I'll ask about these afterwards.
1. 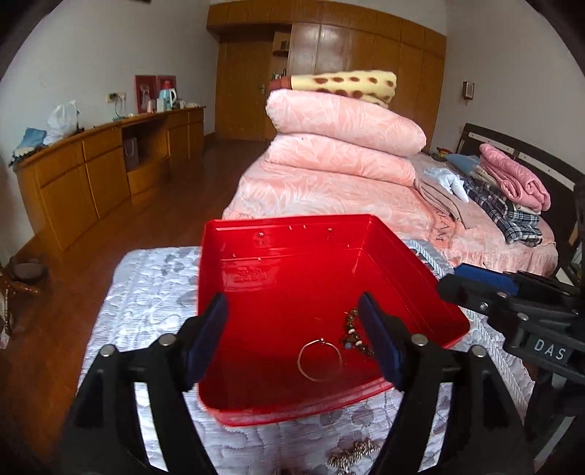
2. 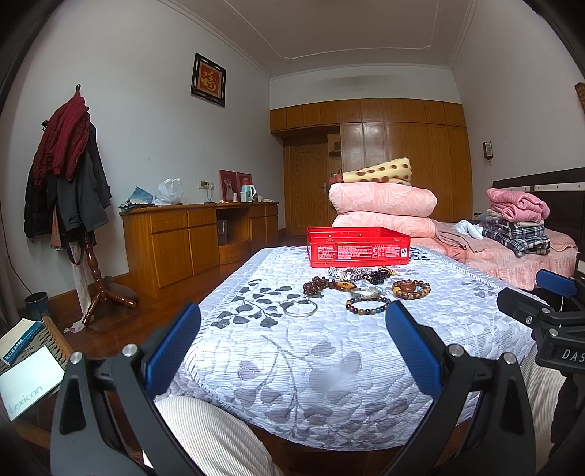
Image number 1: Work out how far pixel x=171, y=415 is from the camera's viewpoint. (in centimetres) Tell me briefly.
Roughly 3.9 cm.
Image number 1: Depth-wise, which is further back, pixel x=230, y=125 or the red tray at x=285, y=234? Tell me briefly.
Probably pixel x=230, y=125.
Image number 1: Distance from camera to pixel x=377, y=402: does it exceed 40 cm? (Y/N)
N
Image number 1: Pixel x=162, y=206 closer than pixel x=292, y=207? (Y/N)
N
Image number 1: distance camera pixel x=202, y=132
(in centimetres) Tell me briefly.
Approximately 235.8 cm.
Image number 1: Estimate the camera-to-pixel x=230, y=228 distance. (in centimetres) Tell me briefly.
Looks like 28.3 cm.
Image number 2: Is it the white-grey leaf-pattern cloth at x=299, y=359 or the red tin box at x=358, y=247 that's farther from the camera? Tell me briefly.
The red tin box, it's more distant.
